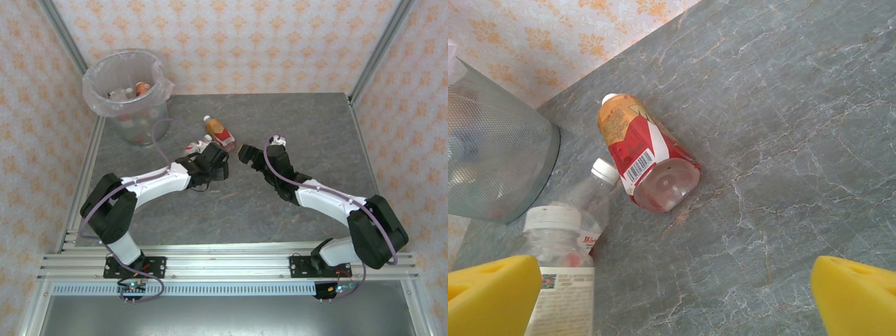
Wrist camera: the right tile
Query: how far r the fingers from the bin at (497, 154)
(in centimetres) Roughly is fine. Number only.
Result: 40
